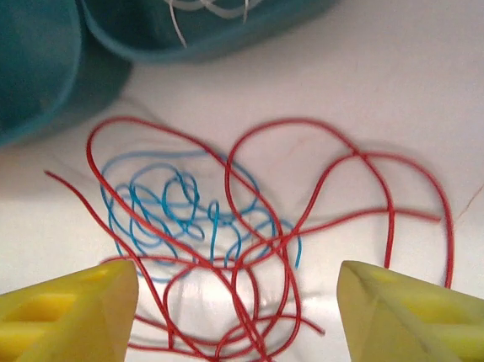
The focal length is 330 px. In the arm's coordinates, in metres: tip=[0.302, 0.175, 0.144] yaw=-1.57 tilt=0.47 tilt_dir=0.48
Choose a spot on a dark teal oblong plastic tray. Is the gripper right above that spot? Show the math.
Dark teal oblong plastic tray: at (127, 17)
Going straight down, the gripper lands at: (282, 201)
Offset right in the picture ≈ -0.093 m
Offset up in the picture ≈ 0.116 m
Picture right, in the arm's axes = (cos(yaw), sin(yaw)) = (cos(-1.57), sin(-1.57)) = (0.001, -1.000)
Picture up, in the arm's axes = (-sin(yaw), cos(yaw)) = (1.000, 0.001)
Move = offset right · picture right + offset up · picture up = -0.093 · (0.001, -1.000) + 0.116 · (1.000, 0.001) = (0.116, 0.093) m
Goal = tip + move = (0.302, 0.175) + (0.116, 0.093) = (0.418, 0.268) m
Length of the move = √(0.116² + 0.093²) = 0.149 m
Lined up (within 0.02 m)? 0.149 ≥ 0.02, so no
